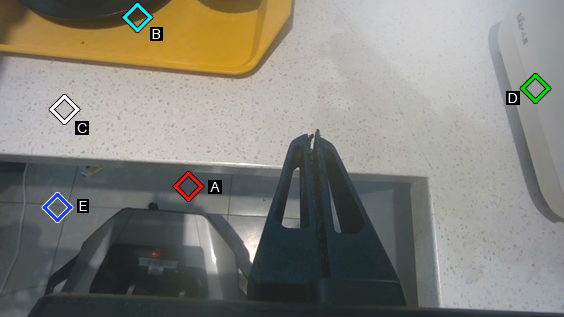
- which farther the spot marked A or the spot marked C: spot marked A
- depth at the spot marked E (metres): 1.09
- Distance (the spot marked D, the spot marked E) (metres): 1.41
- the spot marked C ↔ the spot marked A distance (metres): 0.89
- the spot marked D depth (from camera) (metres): 0.26
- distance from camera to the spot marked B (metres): 0.31
